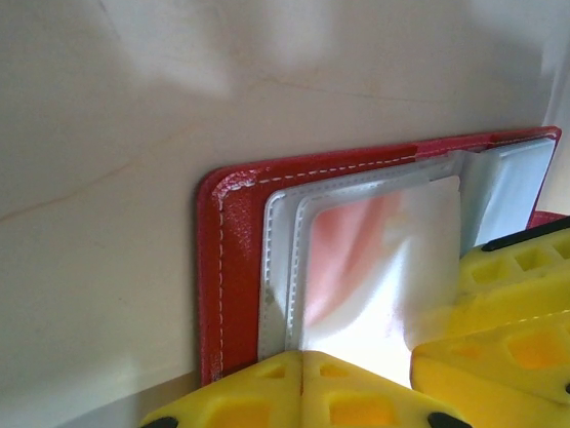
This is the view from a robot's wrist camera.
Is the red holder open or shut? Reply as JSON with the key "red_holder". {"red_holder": "open"}
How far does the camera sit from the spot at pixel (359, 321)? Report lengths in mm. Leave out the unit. 100
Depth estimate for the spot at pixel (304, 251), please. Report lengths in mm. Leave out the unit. 80
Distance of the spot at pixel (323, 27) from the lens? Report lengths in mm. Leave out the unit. 70
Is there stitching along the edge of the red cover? Yes, there is.
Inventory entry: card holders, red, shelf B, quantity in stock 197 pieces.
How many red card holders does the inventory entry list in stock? The entry lists 197 pieces in stock.
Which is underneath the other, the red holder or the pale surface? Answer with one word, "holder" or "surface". Surface
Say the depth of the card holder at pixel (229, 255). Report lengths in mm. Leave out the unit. 69
